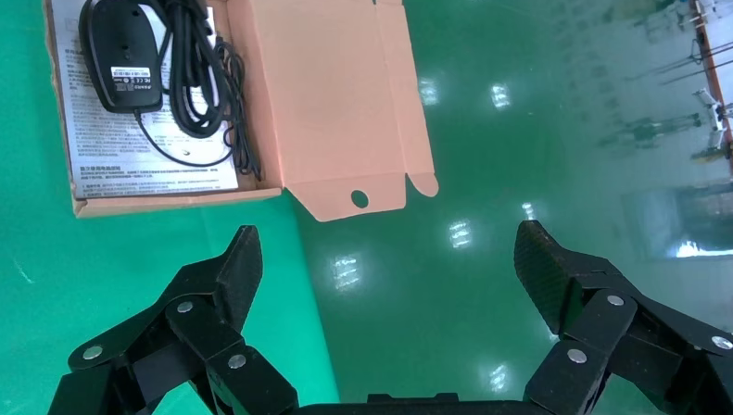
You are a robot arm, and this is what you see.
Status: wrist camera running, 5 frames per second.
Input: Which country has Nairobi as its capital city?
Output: Nairobi is the capital city of Kenya.
Input: Please estimate how far the point at <340, 7> lies from the mouse near <119, 47>.
Output: 10.1 in
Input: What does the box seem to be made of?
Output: The box seems to be made of cardboard.
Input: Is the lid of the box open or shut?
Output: Open.
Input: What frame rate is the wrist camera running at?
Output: The wrist camera is running at 5 frames per second.
Input: The point at <220, 135> further away than the point at <19, 211>? True or false?
Output: True
Input: I'd like the distance from the camera to the mouse near <119, 47>.
Output: 14.3 in
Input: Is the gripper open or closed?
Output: The gripper is open, with its two fingers spread apart.
Input: Camera-to-point at <127, 276> range?
Output: 13.8 in
